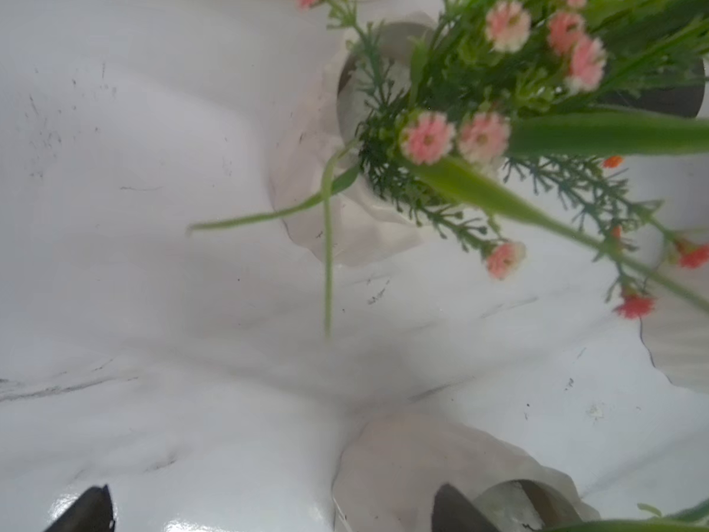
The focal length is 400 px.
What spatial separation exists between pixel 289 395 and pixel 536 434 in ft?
0.520

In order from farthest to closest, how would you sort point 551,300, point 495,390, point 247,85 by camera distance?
point 551,300 > point 495,390 > point 247,85

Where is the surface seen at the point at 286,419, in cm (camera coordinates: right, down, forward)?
(-3.7, 7.8, 20.7)

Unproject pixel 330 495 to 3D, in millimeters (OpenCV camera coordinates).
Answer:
(-14, 117, 211)

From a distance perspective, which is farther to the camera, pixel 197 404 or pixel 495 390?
pixel 495 390

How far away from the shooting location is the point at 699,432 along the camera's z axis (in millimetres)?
319

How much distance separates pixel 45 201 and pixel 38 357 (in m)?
0.073

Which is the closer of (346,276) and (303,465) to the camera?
(303,465)

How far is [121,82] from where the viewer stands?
0.199m

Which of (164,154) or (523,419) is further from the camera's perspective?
(523,419)

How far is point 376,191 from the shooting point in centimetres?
15.2

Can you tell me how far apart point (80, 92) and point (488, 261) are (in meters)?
0.212

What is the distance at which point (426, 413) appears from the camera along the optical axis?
241 mm

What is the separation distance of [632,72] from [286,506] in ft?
0.691

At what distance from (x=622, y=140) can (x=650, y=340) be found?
24.5 cm

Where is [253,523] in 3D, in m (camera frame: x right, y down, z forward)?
(-0.052, 0.124, 0.192)

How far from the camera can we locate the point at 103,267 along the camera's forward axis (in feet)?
0.595

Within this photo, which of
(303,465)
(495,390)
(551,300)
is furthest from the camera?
(551,300)

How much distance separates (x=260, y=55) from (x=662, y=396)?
1.101ft

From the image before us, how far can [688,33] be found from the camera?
117 mm

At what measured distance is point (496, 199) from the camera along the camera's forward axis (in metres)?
0.106

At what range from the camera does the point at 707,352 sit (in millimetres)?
285

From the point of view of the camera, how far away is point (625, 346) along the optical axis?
306mm
